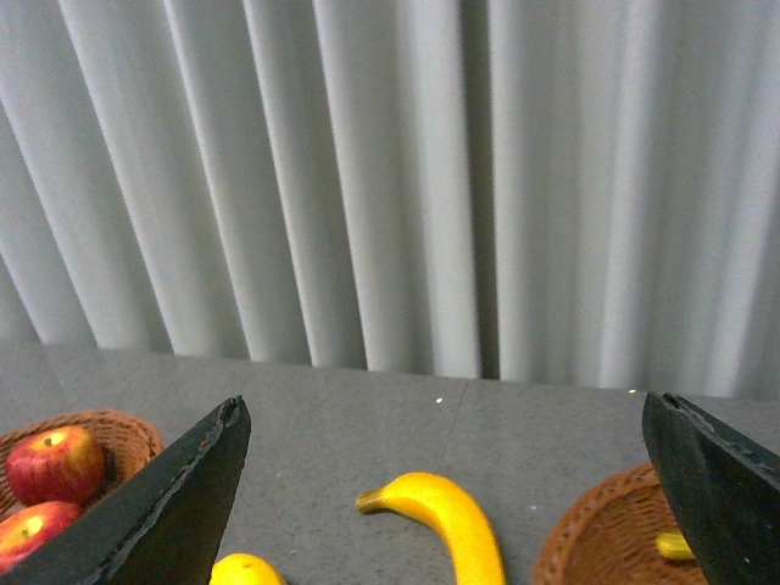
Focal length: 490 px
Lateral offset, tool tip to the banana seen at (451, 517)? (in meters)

Right: 0.037 meters

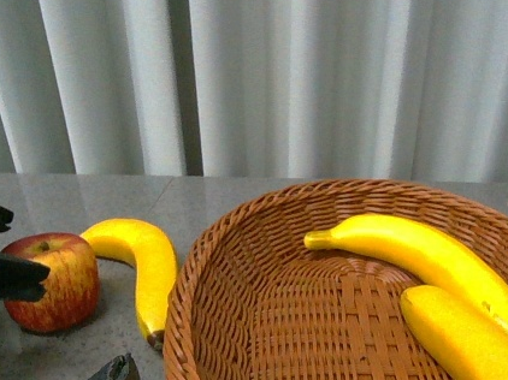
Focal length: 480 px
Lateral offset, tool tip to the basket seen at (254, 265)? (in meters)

Left: 0.029 meters

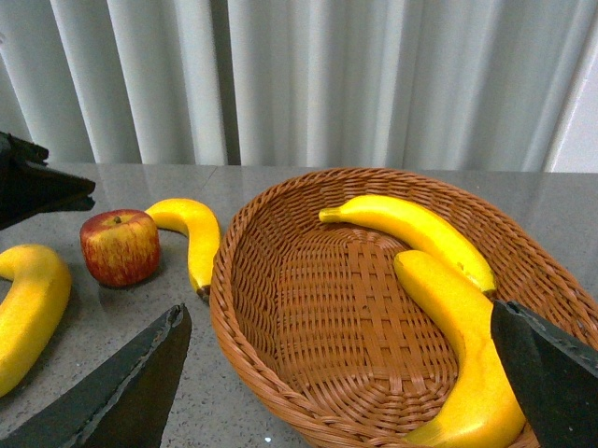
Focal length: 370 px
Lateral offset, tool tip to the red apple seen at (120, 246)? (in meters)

Left: 0.170 meters

